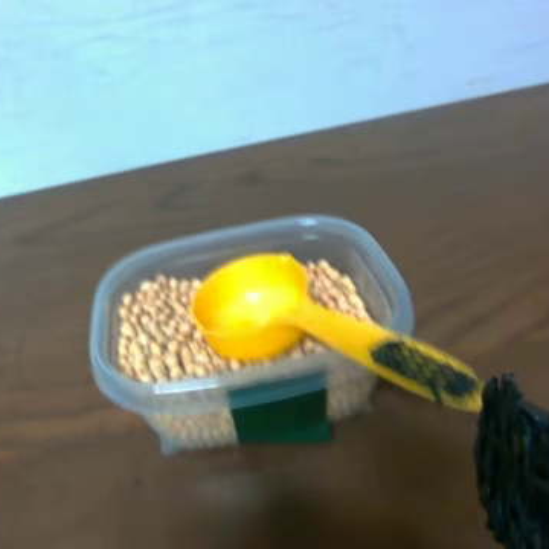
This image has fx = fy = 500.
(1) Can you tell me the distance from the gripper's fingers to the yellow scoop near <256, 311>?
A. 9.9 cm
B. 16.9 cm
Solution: B
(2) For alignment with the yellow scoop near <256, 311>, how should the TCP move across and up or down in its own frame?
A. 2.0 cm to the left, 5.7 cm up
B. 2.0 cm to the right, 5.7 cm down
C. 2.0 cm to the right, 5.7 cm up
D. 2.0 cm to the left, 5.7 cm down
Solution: B
